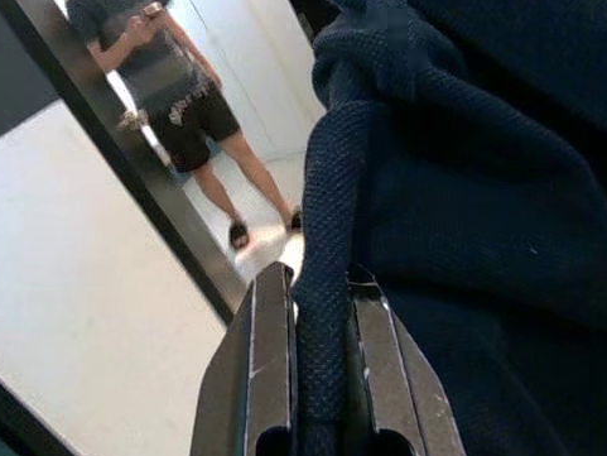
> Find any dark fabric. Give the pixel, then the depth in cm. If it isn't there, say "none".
[323, 326], 8 centimetres
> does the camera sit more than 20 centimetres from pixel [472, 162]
No
